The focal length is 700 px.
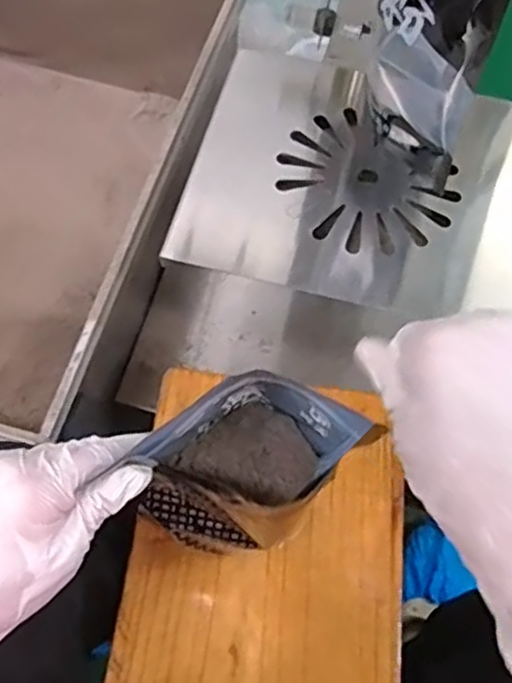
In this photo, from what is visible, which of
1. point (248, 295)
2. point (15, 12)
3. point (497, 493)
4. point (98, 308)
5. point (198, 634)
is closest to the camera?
point (497, 493)

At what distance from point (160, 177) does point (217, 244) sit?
11.4 cm

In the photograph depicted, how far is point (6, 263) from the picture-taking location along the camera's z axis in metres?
1.091

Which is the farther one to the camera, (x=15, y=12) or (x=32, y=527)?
(x=15, y=12)

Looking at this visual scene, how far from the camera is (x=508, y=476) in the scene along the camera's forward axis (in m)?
0.216

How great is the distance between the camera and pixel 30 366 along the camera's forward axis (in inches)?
38.25

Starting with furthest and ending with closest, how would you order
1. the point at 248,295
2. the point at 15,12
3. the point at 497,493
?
the point at 15,12 > the point at 248,295 > the point at 497,493

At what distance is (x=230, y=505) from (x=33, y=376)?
2.087 ft

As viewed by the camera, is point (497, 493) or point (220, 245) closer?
point (497, 493)

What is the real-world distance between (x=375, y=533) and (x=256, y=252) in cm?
40.1

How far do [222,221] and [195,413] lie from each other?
513mm

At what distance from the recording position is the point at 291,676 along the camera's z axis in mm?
507

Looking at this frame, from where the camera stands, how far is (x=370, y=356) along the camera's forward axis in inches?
11.33

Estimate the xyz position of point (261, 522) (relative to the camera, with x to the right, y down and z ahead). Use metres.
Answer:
(0.003, 0.107, 0.417)

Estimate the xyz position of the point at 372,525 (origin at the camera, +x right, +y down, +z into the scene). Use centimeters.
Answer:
(9.2, 14.5, 55.6)

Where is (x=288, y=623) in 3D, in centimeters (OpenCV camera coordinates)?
(2.4, 20.9, 52.5)

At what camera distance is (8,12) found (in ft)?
3.996

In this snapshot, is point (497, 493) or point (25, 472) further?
point (25, 472)

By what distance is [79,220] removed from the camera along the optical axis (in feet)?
3.688

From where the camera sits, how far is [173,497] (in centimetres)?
40.6

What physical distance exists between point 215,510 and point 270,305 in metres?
0.561

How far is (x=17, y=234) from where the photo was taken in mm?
1115

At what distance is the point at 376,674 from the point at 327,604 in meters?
0.058
